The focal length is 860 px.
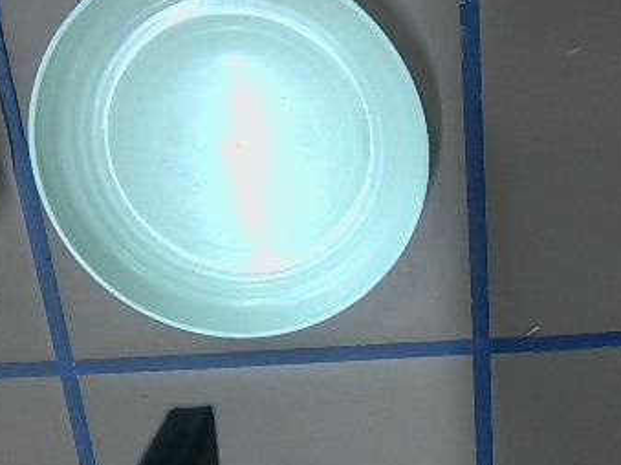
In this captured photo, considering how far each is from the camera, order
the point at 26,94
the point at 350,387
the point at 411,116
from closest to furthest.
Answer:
the point at 411,116 < the point at 26,94 < the point at 350,387

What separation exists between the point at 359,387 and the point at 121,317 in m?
0.140

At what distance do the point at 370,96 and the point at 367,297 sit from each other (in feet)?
0.382

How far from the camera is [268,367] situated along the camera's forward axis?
1.640 ft

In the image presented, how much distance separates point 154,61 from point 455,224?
0.574 ft

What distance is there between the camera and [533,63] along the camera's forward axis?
0.419 meters

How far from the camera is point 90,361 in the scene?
511 millimetres

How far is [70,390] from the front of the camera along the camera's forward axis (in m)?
0.520

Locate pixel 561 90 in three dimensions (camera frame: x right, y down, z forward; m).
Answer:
(0.127, -0.072, 0.422)

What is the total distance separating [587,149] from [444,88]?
81mm

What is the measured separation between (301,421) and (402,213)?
0.152 meters

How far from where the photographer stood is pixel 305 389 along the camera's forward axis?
502 mm

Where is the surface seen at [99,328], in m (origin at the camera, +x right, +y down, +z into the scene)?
(-0.118, 0.054, 0.503)

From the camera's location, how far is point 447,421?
0.499 metres

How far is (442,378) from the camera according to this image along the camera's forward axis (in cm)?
48.9

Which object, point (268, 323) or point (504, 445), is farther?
point (504, 445)

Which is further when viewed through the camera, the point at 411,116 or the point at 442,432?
the point at 442,432

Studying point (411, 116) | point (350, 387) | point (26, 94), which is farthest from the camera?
point (350, 387)

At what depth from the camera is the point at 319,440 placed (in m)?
0.514

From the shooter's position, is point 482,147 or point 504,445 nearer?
point 482,147

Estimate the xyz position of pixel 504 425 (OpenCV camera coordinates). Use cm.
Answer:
(11.4, 11.4, 49.6)

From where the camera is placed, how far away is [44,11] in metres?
0.442

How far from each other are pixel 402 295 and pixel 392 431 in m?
0.088
